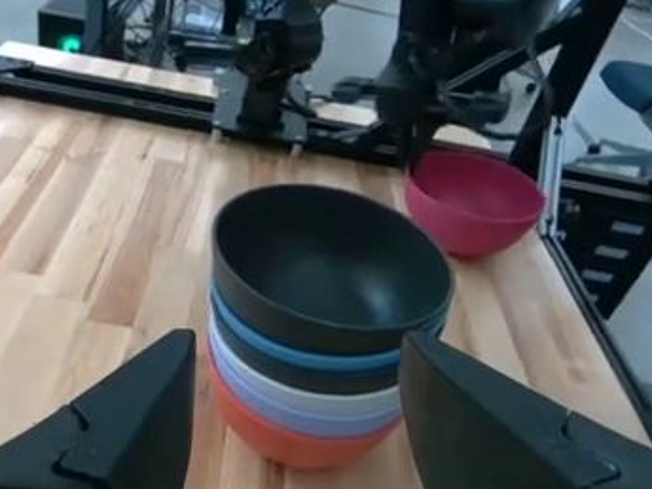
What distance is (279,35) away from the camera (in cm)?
73.8

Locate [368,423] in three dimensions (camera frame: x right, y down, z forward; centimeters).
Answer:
(2.5, 10.9, 37.6)

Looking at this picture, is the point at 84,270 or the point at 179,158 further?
the point at 179,158

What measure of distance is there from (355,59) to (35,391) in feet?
10.681

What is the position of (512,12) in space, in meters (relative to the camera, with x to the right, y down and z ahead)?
(0.164, -0.206, 0.571)

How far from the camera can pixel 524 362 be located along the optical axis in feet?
1.957

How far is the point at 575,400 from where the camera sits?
0.570 meters

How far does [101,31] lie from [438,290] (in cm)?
192.8

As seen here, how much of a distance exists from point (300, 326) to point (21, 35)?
3362mm

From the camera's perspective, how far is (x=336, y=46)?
360.5 centimetres

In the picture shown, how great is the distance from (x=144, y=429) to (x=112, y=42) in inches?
91.78

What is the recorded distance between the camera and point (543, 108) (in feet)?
2.728

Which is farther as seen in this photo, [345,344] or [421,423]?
[345,344]

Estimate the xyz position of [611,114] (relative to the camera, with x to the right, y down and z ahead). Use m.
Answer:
(1.632, -0.749, 3.770)

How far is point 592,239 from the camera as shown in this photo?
942 millimetres

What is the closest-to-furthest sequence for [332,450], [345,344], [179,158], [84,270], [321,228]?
[345,344], [332,450], [321,228], [84,270], [179,158]

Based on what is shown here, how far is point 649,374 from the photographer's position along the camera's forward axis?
2.112 meters

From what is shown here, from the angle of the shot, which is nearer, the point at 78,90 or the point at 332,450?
the point at 332,450

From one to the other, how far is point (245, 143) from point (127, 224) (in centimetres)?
25.2

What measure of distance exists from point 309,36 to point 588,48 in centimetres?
33.6

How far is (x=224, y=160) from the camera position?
2.535 ft

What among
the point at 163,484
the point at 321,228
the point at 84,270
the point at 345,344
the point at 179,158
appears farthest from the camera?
the point at 179,158

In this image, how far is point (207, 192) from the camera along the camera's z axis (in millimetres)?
701
